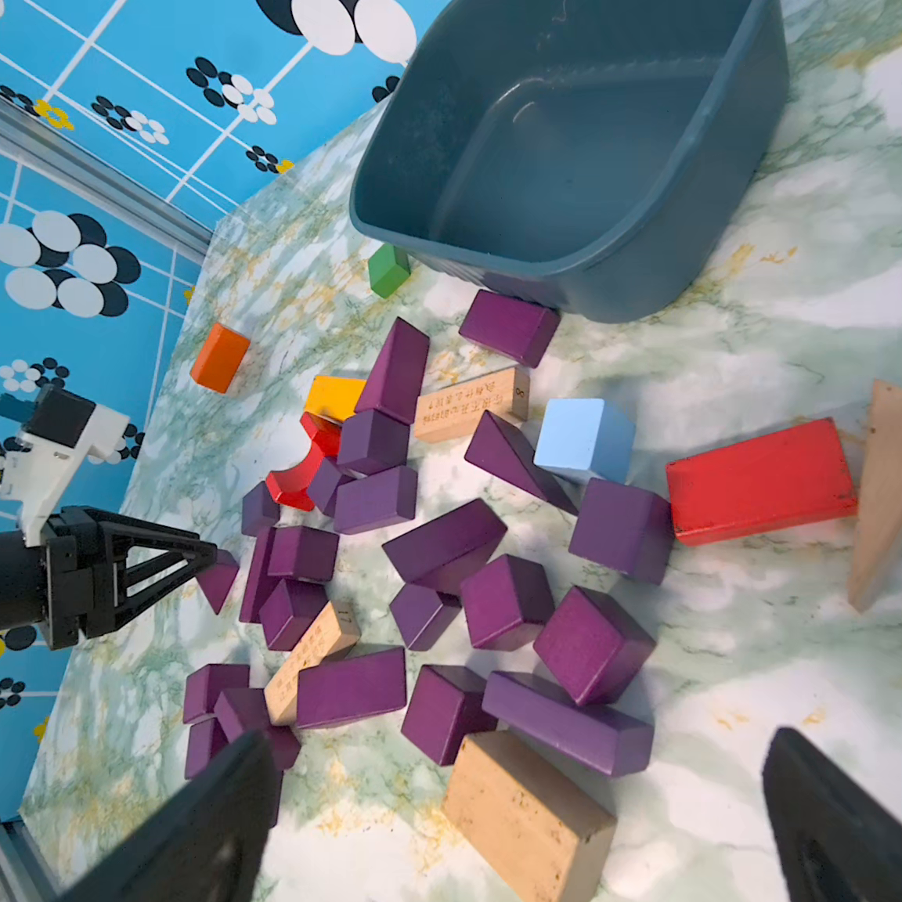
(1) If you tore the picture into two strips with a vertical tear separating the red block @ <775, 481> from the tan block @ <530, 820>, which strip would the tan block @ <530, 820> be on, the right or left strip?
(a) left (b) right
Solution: a
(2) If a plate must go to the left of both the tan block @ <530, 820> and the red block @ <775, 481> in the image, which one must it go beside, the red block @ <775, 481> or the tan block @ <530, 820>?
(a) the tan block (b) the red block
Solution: a
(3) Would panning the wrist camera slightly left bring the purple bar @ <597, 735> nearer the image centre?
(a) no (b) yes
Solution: a
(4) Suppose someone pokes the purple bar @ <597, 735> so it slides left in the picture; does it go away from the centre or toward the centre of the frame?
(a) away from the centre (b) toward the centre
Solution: b
